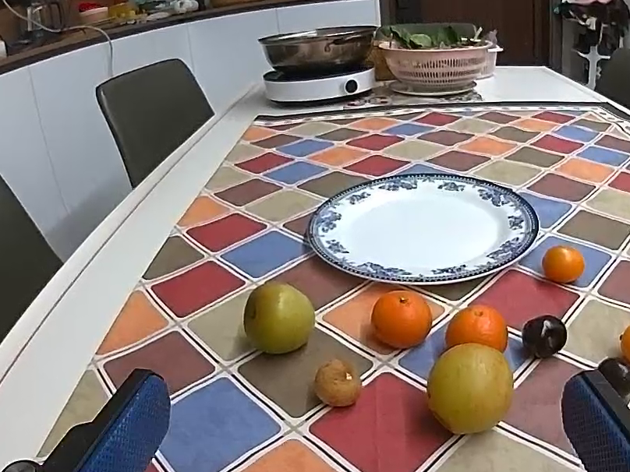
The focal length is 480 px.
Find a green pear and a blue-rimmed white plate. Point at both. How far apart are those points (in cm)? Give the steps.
Green pear: pixel (277, 317), depth: about 29.6 cm
Blue-rimmed white plate: pixel (362, 260), depth: about 40.2 cm
Gap across the image: about 6.1 cm
Depth gap = 40.2 - 29.6 = 10.6 cm
Distance = sqrt(gap across the image^2 + depth gap^2) = sqrt(6.1^2 + 10.6^2) = 12.2 cm
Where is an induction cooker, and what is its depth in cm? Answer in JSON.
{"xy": [320, 74], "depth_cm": 94.1}
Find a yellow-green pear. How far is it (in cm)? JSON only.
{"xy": [470, 389], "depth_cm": 22.8}
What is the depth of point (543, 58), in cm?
237.8
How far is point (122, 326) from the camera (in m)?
0.351
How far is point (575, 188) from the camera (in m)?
0.516
